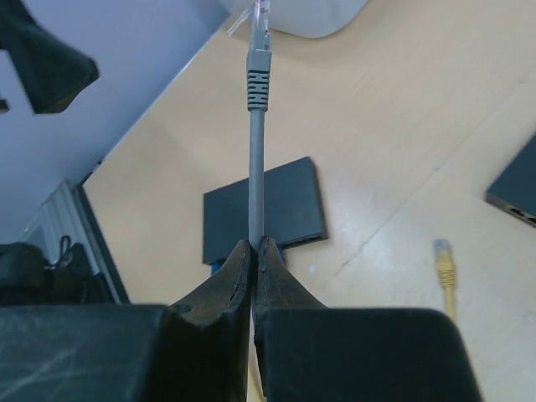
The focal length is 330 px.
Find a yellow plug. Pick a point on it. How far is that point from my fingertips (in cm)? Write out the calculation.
Where the fingertips would meet: pixel (257, 246), depth ≈ 14.9 cm
Yellow plug: pixel (445, 267), depth ≈ 30.0 cm
Forward = object depth − fingertip depth = 30.0 − 14.9 = 15.1 cm
Right of the fingertips ≈ 16.6 cm
Down from the fingertips ≈ 3.9 cm
Straight-line distance = √(forward² + right² + down²) = √(15.1² + 16.6² + 3.9²) = 22.8 cm
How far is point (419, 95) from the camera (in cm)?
38.2
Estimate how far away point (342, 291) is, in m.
0.340
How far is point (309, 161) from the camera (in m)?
0.391
